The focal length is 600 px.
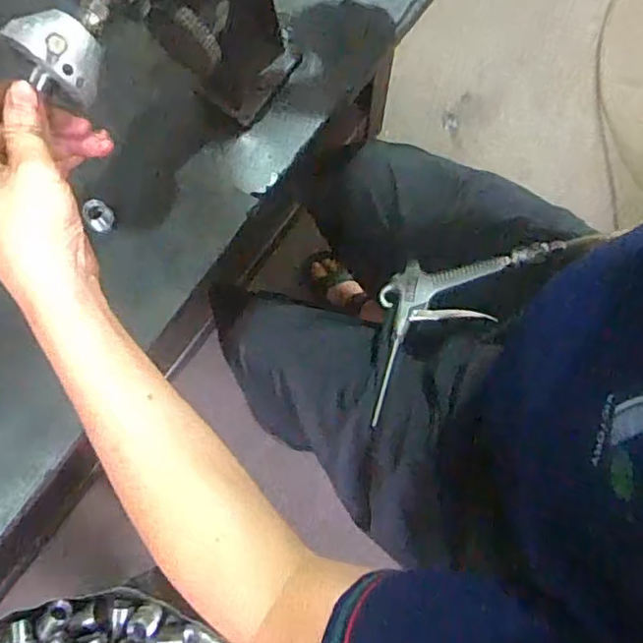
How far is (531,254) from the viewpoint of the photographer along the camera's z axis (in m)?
0.58

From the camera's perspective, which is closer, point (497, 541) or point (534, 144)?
point (497, 541)

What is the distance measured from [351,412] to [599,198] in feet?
2.86

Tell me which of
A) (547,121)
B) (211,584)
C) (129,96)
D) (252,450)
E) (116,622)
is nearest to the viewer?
(211,584)

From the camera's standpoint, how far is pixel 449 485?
0.54 metres

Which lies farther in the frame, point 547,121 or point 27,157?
point 547,121

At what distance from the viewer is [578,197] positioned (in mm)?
1195

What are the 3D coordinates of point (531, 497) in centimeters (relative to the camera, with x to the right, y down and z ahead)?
(18.4, 15.5, 52.7)

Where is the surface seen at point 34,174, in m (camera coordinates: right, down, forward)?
(-0.141, -0.072, 0.296)

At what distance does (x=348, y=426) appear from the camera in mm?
573

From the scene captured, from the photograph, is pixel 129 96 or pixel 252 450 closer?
pixel 129 96

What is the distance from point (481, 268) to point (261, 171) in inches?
9.36

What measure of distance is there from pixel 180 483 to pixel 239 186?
26.5 cm

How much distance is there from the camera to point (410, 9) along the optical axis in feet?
1.76

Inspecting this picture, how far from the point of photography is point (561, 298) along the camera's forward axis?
1.866 ft

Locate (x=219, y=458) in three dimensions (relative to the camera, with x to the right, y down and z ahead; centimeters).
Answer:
(-5.6, 7.5, 33.0)

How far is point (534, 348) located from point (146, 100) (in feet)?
1.35

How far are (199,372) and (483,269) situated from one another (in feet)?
1.89

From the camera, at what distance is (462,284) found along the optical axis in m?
0.58

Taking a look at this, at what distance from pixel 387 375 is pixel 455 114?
30.47 inches

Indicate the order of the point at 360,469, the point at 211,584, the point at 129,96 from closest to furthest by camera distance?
the point at 211,584
the point at 129,96
the point at 360,469

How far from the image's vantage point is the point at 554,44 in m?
1.14

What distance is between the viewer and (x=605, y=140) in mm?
1183
